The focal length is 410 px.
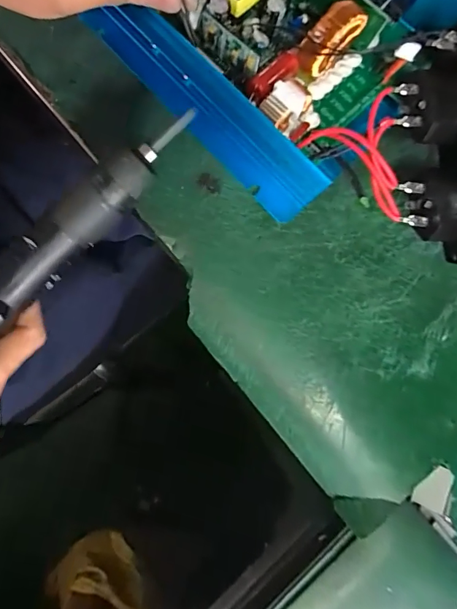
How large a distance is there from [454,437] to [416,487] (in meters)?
0.034

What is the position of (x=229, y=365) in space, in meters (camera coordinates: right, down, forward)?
(-0.001, 0.031, 0.264)

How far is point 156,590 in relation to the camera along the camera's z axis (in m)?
0.881

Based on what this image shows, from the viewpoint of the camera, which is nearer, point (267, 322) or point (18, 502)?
point (267, 322)

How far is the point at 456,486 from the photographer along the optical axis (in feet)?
0.876

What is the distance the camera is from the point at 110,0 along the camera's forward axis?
0.182m

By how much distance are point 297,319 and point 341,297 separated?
3.0 cm

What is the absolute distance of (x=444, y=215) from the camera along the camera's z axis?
23.6cm

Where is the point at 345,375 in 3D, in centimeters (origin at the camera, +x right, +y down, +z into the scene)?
(6.4, 3.4, 25.8)

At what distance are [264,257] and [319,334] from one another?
5.5cm

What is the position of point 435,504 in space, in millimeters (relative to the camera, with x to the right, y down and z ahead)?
(106, 98, 264)

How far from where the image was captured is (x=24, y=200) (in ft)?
1.109

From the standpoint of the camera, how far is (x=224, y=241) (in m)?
0.256

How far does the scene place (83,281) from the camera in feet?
1.199

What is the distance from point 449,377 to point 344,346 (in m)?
0.061

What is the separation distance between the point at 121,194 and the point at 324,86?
145mm

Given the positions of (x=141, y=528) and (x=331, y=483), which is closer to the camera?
(x=331, y=483)

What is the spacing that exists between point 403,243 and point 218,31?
0.172 meters

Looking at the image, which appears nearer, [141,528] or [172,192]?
[172,192]

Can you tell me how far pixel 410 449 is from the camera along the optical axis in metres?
0.260

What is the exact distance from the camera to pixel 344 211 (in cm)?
26.4
